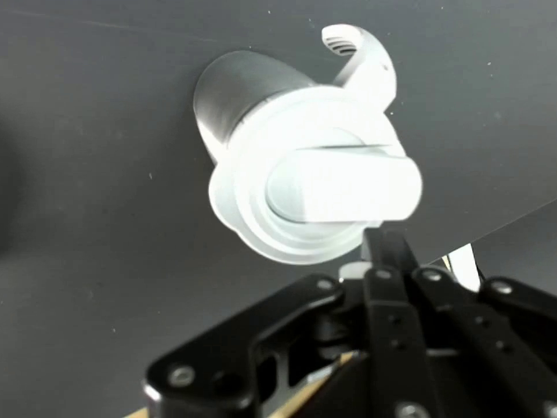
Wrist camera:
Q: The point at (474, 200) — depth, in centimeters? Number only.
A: 51.9
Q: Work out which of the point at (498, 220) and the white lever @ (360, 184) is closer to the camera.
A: white lever @ (360, 184)
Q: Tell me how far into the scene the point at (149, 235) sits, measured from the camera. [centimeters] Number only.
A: 44.7
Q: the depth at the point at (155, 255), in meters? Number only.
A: 0.458
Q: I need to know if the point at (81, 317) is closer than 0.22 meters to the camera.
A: No.
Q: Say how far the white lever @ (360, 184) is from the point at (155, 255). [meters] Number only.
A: 0.323
